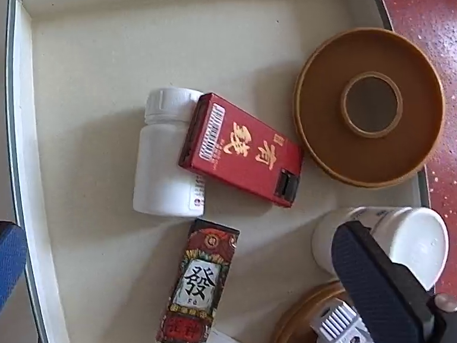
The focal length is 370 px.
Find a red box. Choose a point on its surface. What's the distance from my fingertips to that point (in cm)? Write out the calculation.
Where the fingertips would meet: pixel (178, 216), depth ≈ 13.1 cm
Red box: pixel (229, 145), depth ≈ 15.9 cm
Forward = object depth - fingertip depth = 15.9 - 13.1 = 2.8 cm
Right of the fingertips ≈ 2.2 cm
Down from the fingertips ≈ -2.4 cm
Distance = sqrt(forward^2 + right^2 + down^2) = sqrt(2.8^2 + 2.2^2 + (-2.4)^2) = 4.3 cm
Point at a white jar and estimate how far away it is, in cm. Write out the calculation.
Position in the image: (166, 188)
Opposite edges: (168, 87), (168, 216)
Apparent size = 216 - 87 = 129 px
Real size ≈ 5.7 cm
Depth = focal length * real size / apparent size = 370 * 5.7 / 129 = 16.3 cm
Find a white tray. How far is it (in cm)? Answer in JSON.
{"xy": [232, 27], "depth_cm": 20.7}
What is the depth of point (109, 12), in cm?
20.4
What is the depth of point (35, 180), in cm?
17.9
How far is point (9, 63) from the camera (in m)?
0.16
